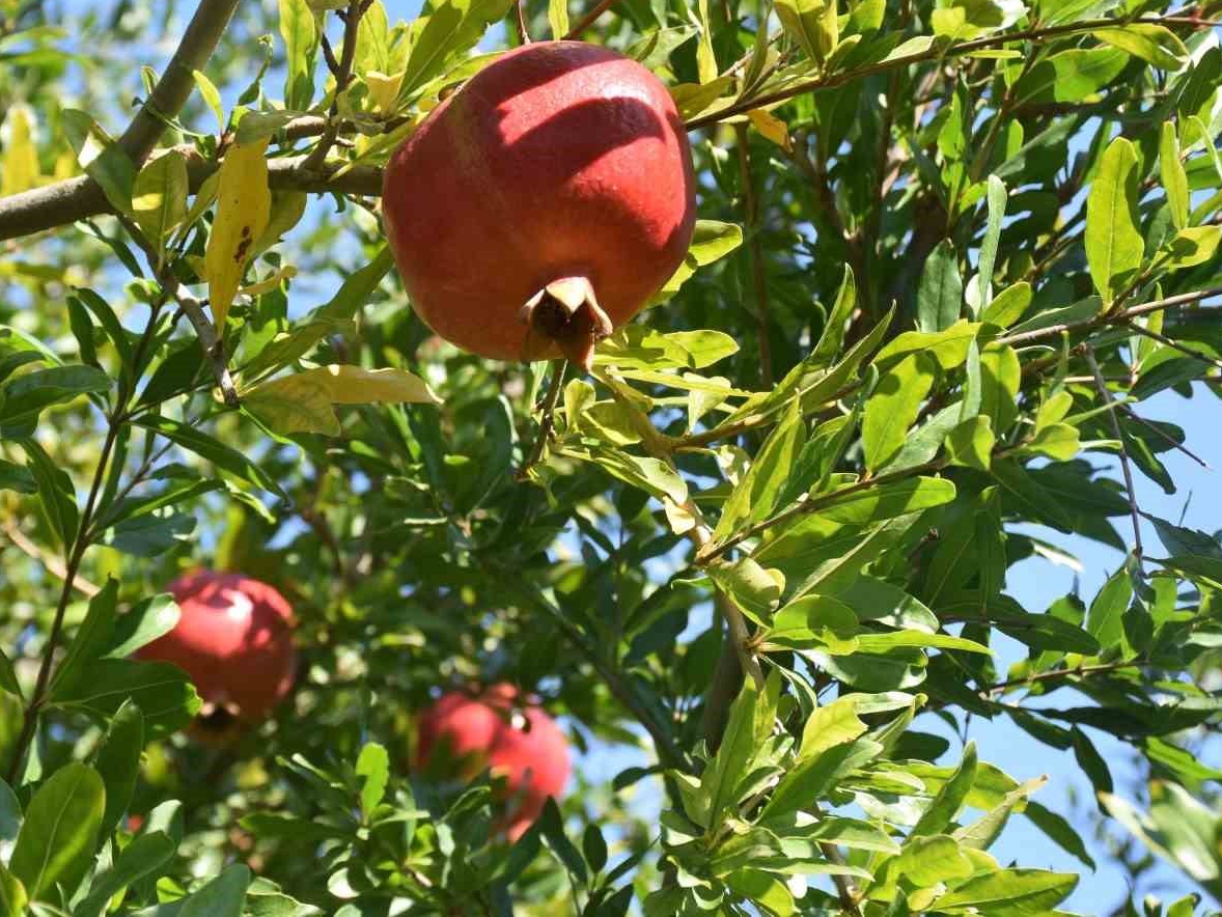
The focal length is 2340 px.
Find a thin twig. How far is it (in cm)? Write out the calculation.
Position in the image: (65, 599)
Edges: (12, 781), (119, 406)
Size in pixels = sqrt((119 - 12)**2 + (781 - 406)**2) = 390 px
Actual size ~ 11.9 cm
Distance from the camera = focal length * actual size / size in pixels = 2340 * 11.9 / 390 = 71.4 cm
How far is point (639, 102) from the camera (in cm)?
61.4
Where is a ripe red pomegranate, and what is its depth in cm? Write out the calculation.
Position in the image: (543, 201)
Edges: (439, 331), (645, 68)
Size in pixels = sqrt((645 - 439)**2 + (331 - 68)**2) = 334 px
Actual size ~ 8.7 cm
Distance from the camera = focal length * actual size / size in pixels = 2340 * 8.7 / 334 = 61.0 cm
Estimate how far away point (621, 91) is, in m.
0.612
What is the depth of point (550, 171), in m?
0.596
